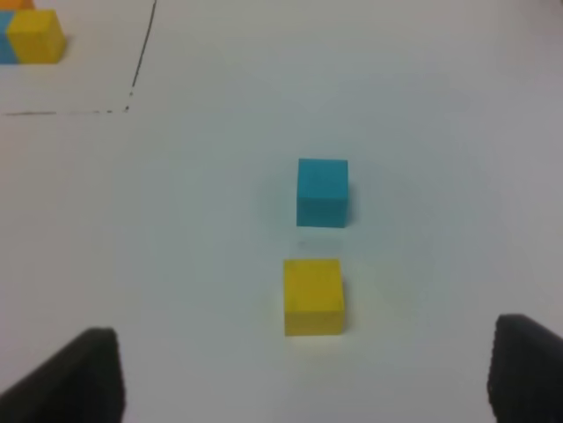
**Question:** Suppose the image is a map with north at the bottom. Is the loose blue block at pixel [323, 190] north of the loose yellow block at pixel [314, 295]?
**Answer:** no

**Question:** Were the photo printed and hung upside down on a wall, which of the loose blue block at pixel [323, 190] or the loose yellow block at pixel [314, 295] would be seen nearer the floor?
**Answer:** the loose blue block

